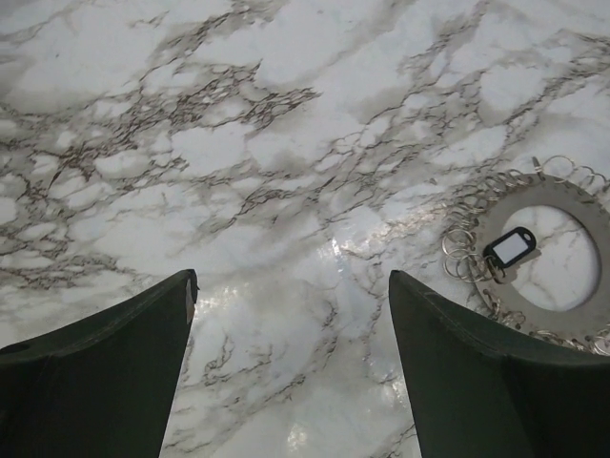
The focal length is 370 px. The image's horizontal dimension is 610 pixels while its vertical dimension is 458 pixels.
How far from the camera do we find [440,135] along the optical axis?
31.4 centimetres

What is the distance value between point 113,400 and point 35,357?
0.088 ft

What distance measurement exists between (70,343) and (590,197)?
14.85 inches

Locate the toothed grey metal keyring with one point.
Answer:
[558,197]

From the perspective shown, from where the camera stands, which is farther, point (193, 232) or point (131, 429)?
point (193, 232)

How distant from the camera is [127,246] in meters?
0.272

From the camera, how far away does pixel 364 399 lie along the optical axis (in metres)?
0.264

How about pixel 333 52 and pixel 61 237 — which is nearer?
pixel 61 237

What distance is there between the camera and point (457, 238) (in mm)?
296

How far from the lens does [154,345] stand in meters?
0.110

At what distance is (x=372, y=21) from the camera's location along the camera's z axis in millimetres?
332

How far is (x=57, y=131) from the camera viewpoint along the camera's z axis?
285 millimetres

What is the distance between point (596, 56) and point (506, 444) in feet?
1.369

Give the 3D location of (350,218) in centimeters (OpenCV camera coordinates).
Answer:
(3.3, -1.2, 29.1)

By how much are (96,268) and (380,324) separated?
210 mm

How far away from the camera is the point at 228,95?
0.304m

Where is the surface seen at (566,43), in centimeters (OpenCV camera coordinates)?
(24.3, -17.8, 34.7)
